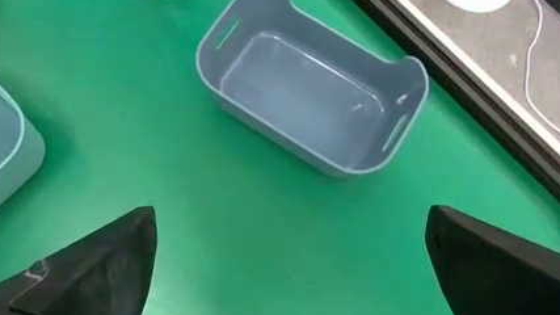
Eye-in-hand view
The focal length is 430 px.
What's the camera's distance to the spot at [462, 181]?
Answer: Its depth is about 35.7cm.
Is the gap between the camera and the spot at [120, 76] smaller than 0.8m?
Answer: Yes
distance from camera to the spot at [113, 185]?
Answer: Close to 33.0cm.
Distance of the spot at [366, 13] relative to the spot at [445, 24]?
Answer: Looks like 113.7cm.
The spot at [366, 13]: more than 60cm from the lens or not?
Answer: No
